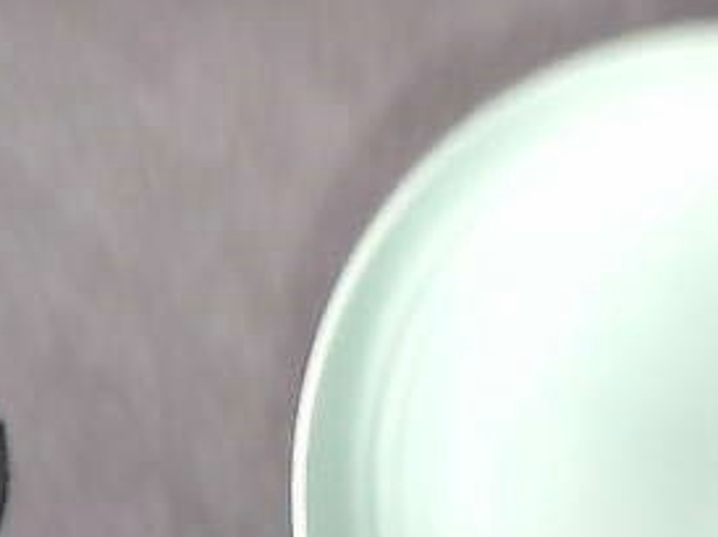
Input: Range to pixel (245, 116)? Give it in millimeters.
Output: 309 mm
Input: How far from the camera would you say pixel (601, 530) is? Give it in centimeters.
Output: 28.0 cm
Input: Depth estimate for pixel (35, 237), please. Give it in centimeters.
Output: 31.3 cm
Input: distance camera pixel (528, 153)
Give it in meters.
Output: 0.280 m
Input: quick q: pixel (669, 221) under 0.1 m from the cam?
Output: no
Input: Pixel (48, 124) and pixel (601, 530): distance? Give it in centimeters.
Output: 17.5 cm
